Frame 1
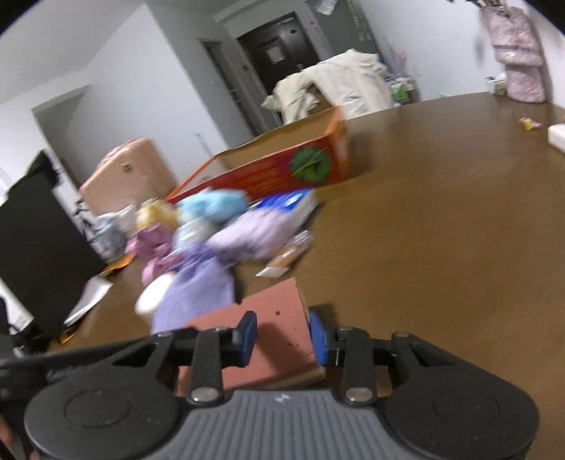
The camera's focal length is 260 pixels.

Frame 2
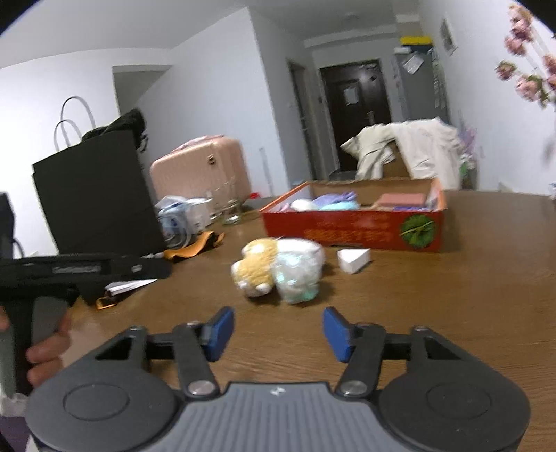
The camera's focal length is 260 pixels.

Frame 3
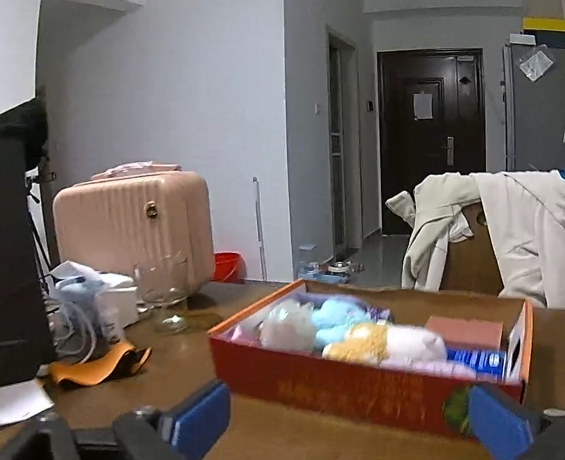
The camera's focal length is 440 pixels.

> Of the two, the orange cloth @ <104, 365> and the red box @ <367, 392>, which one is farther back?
The orange cloth.
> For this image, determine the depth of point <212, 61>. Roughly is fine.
312 cm.
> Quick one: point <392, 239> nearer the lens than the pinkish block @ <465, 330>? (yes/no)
No.
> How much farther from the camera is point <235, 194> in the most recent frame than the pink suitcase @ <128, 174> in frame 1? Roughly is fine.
258 cm.
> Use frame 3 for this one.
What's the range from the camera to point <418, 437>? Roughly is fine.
36 cm.
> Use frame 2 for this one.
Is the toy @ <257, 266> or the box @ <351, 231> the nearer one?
The toy.
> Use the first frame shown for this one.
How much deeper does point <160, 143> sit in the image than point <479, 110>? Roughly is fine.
245 cm.
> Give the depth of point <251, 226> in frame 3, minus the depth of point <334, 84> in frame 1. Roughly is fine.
226 cm.
